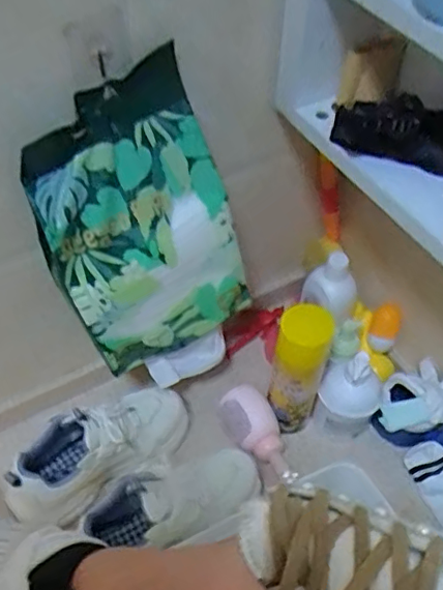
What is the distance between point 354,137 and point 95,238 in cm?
28.1

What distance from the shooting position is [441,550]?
21.8 cm

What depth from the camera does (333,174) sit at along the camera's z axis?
2.641ft

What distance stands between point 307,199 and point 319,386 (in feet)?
0.838

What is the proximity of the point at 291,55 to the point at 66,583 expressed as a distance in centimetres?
54.7

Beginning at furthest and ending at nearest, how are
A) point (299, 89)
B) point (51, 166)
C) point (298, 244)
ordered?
point (298, 244)
point (299, 89)
point (51, 166)

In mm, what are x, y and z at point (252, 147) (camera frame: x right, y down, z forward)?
(36, -174, 729)

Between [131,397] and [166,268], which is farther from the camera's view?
[131,397]

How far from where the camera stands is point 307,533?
24.0 centimetres

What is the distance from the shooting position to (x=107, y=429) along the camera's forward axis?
0.698m

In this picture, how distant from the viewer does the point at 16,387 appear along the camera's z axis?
31.32 inches

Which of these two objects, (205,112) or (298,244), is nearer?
(205,112)

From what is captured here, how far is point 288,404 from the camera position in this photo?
0.775 m

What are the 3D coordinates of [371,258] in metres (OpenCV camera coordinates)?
(0.207, -0.049, 0.834)

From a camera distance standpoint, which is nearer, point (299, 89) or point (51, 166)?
point (51, 166)

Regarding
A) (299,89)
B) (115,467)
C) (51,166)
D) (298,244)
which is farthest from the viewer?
(298,244)

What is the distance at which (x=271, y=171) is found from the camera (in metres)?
0.771

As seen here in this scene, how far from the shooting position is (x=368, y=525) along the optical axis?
0.767ft

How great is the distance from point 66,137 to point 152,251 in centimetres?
14.4

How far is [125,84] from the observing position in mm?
560

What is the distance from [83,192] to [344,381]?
0.408 m

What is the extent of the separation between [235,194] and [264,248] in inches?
4.73

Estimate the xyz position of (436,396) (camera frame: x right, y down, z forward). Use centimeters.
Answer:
(27.4, 13.1, 75.3)
